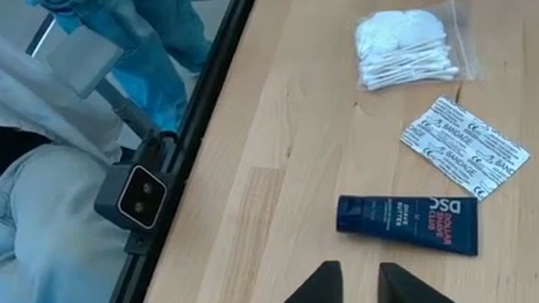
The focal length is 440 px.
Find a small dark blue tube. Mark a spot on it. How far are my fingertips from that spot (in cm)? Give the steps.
Where the fingertips would meet: pixel (365, 282), depth ≈ 10.9 cm
Small dark blue tube: pixel (430, 222), depth ≈ 31.7 cm
Forward = object depth - fingertip depth = 31.7 - 10.9 = 20.8 cm
Right of the fingertips ≈ 6.8 cm
Down from the fingertips ≈ -0.8 cm
Total distance = √(forward² + right² + down²) = √(20.8² + 6.8² + (-0.8)²) = 21.9 cm
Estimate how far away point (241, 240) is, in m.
0.363
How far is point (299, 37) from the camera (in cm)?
45.2
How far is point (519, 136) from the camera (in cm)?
34.4
